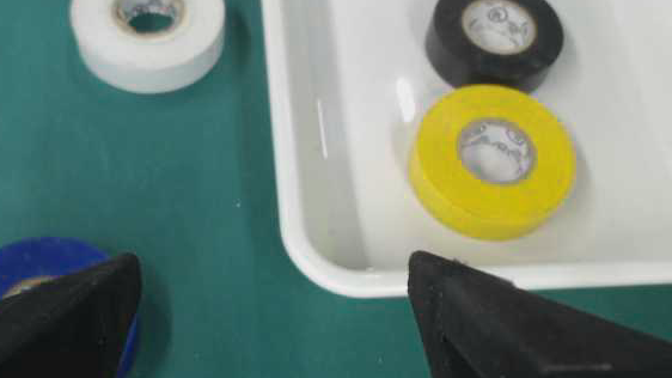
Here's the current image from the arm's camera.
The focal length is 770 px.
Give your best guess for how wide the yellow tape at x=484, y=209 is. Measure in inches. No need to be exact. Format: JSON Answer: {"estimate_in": 3}
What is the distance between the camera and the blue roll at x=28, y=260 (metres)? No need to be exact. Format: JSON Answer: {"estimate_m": 0.32}
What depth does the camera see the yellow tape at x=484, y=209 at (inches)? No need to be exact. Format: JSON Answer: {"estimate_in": 14}
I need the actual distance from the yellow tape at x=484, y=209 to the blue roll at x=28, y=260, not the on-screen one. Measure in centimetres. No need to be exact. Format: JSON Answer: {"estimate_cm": 20}
